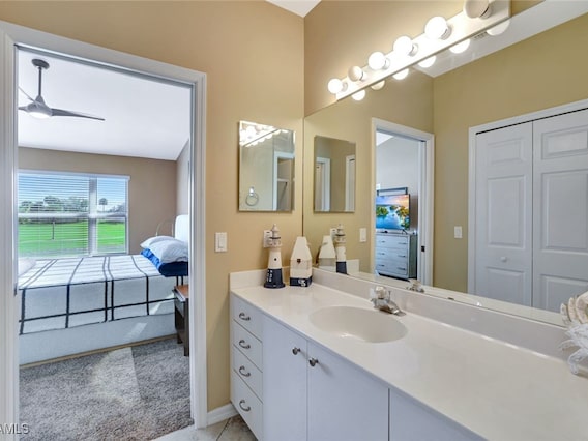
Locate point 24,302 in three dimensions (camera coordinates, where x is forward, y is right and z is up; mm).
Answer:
(2260, -2172, -662)

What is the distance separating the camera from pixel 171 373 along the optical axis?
2236mm

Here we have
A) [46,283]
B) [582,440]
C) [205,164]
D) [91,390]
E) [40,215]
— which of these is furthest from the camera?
[40,215]

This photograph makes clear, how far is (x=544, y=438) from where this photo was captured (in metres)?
0.58

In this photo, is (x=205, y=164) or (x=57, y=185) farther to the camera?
(x=57, y=185)

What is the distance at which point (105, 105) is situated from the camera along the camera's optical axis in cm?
327

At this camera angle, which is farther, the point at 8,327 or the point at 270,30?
the point at 270,30

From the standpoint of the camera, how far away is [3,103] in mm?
1191

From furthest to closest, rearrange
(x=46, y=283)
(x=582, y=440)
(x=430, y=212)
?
(x=46, y=283)
(x=430, y=212)
(x=582, y=440)

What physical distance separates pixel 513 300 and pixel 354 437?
0.75m

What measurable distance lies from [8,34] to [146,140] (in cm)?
356

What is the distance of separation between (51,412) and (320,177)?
230cm

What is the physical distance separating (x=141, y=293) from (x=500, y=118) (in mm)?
2990

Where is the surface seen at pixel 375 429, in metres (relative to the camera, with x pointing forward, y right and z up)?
(0.82, 0.23, -0.60)

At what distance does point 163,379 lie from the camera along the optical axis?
215cm

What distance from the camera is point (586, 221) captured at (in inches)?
35.8

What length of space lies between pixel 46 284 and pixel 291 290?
222 cm

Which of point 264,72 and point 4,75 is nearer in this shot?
point 4,75

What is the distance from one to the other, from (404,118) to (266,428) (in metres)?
1.67

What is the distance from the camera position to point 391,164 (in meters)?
1.53

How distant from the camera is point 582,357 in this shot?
0.83 m

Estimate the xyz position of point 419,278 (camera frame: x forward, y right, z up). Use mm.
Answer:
(1394, 607, -282)

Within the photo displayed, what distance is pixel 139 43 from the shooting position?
4.84 feet
